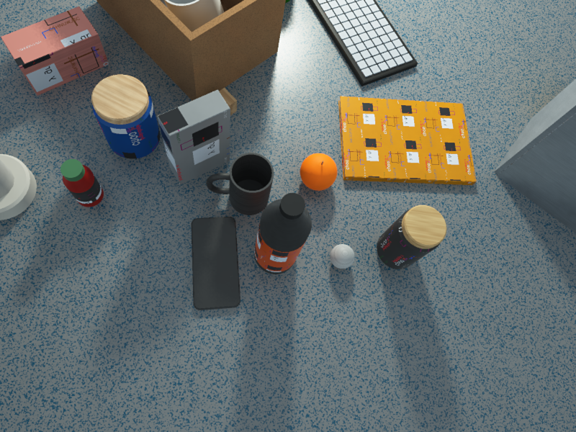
Depth reading at the phone at [214, 263]?
Answer: 73.6 centimeters
From where the camera sits, does the bottle at [282, 233] lie nearer than the mug at [248, 178]?
Answer: Yes
Give the 3D distance separating the phone at [214, 263] and the point at [12, 210].
Answer: 31.9 centimeters
